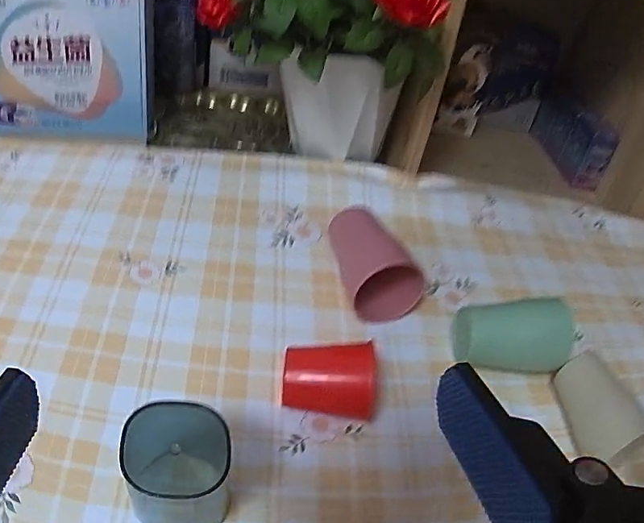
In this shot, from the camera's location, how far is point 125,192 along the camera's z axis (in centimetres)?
53.1

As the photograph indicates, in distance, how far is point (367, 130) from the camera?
60.5cm

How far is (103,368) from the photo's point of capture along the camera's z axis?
14.51 inches

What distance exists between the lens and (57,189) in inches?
20.16

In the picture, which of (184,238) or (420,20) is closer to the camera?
(420,20)

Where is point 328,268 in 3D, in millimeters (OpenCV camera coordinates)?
(7, 7, 506)

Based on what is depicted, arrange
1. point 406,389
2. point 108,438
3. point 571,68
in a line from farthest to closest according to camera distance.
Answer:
point 571,68 > point 406,389 > point 108,438

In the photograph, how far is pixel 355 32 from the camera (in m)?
0.456

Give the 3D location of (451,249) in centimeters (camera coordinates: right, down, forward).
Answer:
(15.3, -1.3, 56.9)

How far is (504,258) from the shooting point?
0.575 metres

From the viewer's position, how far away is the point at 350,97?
55.7cm

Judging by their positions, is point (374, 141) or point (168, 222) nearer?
point (168, 222)

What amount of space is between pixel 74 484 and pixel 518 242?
0.557 m

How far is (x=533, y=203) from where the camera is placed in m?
0.679

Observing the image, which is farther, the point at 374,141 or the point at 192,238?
the point at 374,141

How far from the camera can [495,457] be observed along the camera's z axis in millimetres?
89

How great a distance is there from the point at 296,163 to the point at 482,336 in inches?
13.00

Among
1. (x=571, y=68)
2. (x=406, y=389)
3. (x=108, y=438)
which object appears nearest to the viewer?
(x=108, y=438)

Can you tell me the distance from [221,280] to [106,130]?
1.134ft

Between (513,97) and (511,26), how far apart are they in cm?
13.9

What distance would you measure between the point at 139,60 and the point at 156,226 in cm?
25.0

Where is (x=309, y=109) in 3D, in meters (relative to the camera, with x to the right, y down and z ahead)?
(-0.012, -0.186, 0.593)

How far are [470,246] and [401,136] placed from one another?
0.169 m
